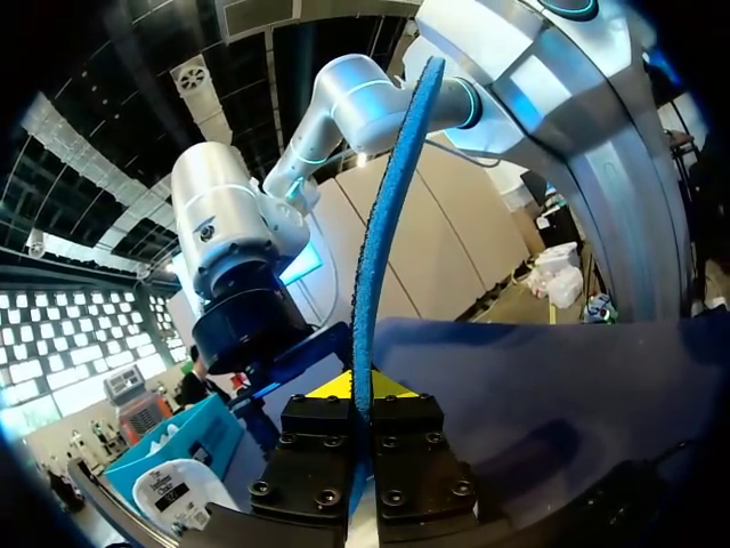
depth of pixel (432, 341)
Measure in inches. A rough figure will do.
Approximately 20 in.
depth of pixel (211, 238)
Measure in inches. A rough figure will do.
Approximately 7 in.
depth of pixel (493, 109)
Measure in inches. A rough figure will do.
Approximately 14 in.
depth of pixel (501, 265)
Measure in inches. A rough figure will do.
Approximately 95 in.
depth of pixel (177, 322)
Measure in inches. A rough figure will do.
Approximately 79 in.
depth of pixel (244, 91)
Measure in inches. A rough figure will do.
Approximately 117 in.
